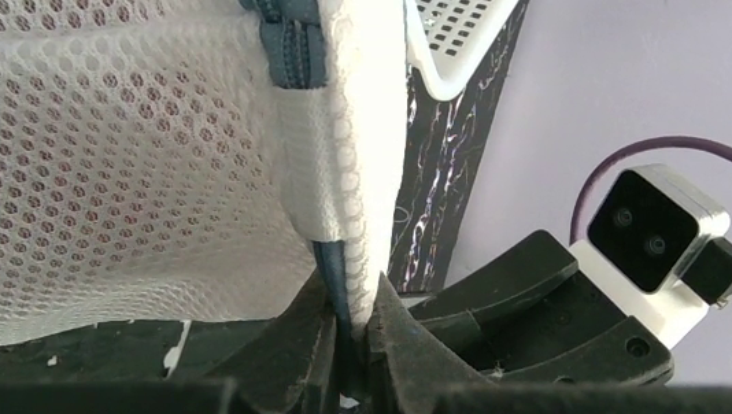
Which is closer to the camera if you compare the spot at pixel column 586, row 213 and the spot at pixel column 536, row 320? The spot at pixel column 536, row 320.
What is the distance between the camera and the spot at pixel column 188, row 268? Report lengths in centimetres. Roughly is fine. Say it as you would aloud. Fourteen centimetres.
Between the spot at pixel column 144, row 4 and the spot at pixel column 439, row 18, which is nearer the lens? The spot at pixel column 144, row 4.
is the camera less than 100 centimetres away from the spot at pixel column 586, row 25 Yes.
